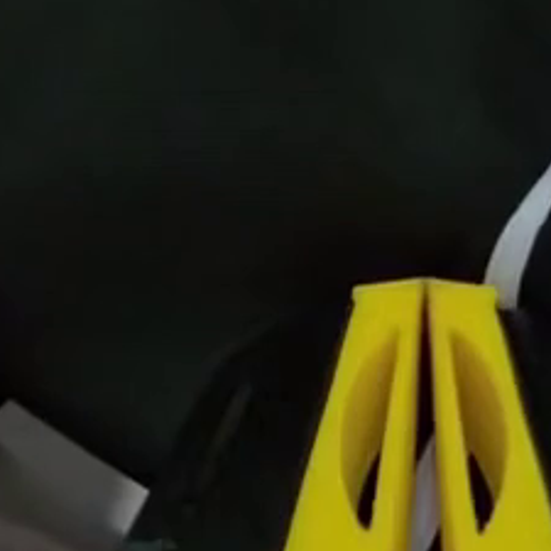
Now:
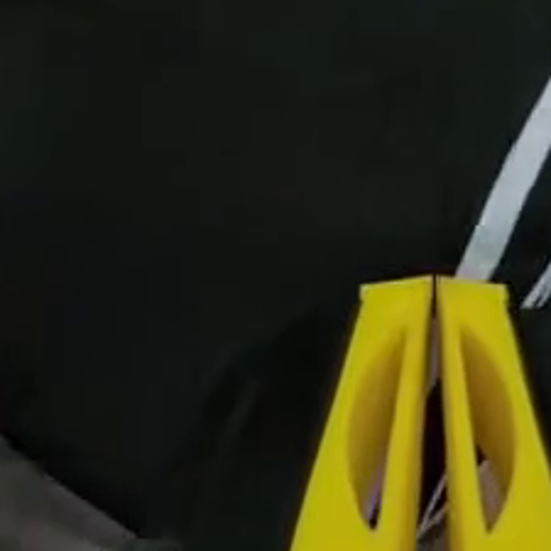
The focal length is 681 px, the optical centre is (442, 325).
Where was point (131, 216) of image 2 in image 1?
[158, 126]
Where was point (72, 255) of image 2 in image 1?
[85, 172]
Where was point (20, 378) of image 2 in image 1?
[17, 320]
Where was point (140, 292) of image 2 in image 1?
[168, 214]
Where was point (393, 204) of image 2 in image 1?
[462, 119]
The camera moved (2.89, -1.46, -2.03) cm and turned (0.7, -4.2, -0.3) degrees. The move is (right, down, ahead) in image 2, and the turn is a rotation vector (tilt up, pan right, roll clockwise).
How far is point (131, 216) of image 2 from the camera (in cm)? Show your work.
In image 1: (158, 126)
Lens distortion: too large to triangulate
Estimated depth ≈ 16.7 cm
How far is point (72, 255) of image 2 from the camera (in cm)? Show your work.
In image 1: (85, 172)
Lens distortion: too large to triangulate
Estimated depth ≈ 16.6 cm
